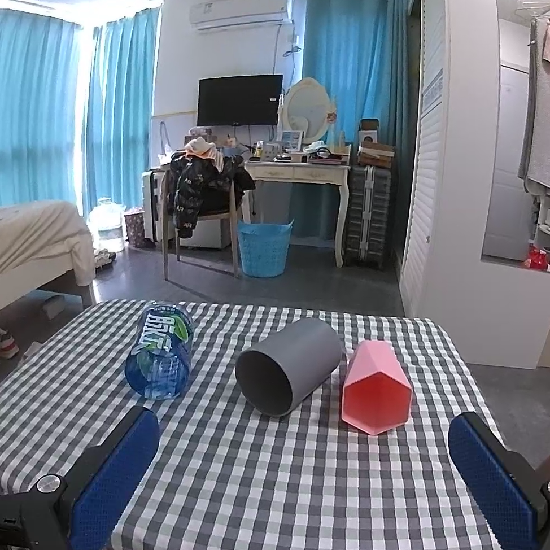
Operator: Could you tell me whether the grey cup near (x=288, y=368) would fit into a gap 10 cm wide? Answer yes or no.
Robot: yes
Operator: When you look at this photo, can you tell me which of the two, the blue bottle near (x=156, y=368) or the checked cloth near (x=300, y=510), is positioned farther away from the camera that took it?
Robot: Of the two, the blue bottle near (x=156, y=368) and the checked cloth near (x=300, y=510), the farther is the blue bottle.
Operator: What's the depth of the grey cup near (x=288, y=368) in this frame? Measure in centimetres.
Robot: The depth of the grey cup near (x=288, y=368) is 30.1 cm.
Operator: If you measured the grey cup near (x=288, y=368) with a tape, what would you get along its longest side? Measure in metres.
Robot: From one end to the other, the grey cup near (x=288, y=368) is roughly 0.114 m.
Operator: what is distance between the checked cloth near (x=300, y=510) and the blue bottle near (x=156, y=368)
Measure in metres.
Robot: Measured point to point, the checked cloth near (x=300, y=510) and the blue bottle near (x=156, y=368) are 0.188 m apart.
